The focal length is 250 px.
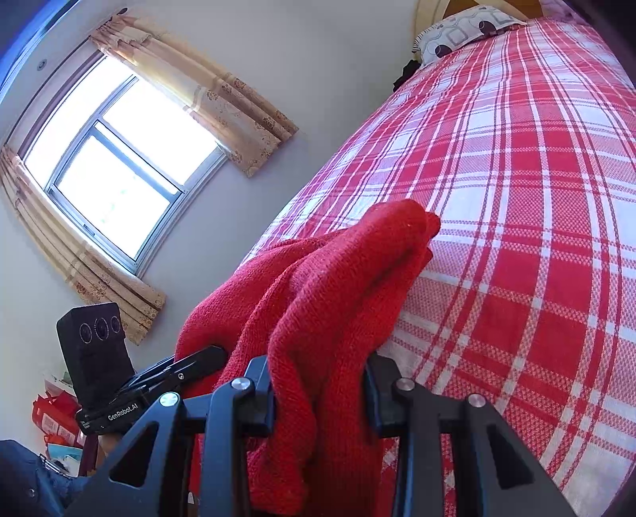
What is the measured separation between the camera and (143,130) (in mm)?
1000

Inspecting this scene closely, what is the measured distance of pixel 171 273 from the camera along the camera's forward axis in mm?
1234

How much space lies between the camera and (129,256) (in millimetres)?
1143

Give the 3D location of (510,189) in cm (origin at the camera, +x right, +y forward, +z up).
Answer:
(16.4, 15.4, 7.3)

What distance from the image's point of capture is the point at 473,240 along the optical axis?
0.165 metres

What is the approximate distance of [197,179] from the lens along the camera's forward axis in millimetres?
1226

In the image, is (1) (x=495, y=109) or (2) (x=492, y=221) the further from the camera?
(1) (x=495, y=109)

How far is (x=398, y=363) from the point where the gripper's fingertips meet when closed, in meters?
0.063

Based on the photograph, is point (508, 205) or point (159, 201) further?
point (159, 201)

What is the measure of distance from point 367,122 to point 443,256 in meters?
0.629

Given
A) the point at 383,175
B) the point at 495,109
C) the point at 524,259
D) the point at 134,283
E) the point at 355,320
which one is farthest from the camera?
the point at 134,283

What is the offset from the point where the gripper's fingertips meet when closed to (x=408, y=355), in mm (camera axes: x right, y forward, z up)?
(59, 23, -19)

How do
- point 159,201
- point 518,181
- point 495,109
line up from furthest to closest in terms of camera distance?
point 159,201, point 495,109, point 518,181

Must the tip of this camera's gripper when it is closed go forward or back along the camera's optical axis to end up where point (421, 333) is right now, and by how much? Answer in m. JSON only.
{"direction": "forward", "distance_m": 0.026}

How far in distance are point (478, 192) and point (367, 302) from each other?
0.571 ft

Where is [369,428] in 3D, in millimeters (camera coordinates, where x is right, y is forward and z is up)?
(19, 81, -61)

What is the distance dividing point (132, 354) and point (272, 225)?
53.73 inches

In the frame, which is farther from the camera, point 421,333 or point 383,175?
point 383,175

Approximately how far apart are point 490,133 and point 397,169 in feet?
0.500

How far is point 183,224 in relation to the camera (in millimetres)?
1211

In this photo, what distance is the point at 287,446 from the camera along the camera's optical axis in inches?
2.89

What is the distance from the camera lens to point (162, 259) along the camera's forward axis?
1.195 meters

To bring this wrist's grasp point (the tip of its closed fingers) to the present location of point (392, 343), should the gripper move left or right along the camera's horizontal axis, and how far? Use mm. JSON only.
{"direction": "right", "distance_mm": 52}

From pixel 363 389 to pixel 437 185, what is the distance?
0.772 feet

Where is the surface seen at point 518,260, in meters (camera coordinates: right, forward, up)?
(0.133, 0.125, 0.009)

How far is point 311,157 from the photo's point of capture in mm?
1393

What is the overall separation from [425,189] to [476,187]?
0.069 m
